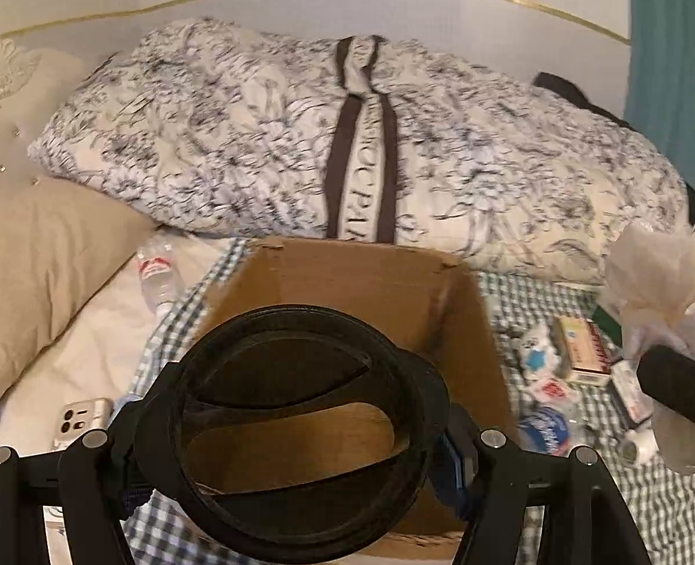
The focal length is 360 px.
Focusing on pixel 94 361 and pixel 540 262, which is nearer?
pixel 94 361

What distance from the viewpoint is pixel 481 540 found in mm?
50

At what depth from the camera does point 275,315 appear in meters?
0.08

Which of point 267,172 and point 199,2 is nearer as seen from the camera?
point 267,172

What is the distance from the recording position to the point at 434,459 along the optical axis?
8.1 cm

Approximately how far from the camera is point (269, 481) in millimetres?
288

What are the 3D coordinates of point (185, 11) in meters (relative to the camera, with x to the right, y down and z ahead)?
(-0.626, -1.150, 1.050)

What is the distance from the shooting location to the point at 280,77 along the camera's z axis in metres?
0.56

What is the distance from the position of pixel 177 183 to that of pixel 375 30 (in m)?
0.96

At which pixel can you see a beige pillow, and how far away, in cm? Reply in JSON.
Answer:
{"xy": [12, 285], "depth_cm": 32.8}

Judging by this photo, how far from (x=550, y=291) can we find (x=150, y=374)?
2.005 feet

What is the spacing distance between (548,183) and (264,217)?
0.50m

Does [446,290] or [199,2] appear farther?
[199,2]

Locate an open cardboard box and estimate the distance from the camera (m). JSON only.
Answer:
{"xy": [340, 272], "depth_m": 0.370}

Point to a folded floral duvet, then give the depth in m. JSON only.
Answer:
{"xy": [306, 141], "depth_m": 0.540}

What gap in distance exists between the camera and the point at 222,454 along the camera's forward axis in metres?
0.28

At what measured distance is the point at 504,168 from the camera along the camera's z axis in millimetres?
552

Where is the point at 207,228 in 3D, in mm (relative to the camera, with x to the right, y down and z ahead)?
(-243, -96, 580)

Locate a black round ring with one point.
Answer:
[306, 325]

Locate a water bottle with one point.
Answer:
[156, 272]

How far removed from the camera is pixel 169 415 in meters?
0.07

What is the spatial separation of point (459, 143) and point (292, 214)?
12.73 inches

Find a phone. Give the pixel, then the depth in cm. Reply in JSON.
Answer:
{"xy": [80, 417], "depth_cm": 29.4}
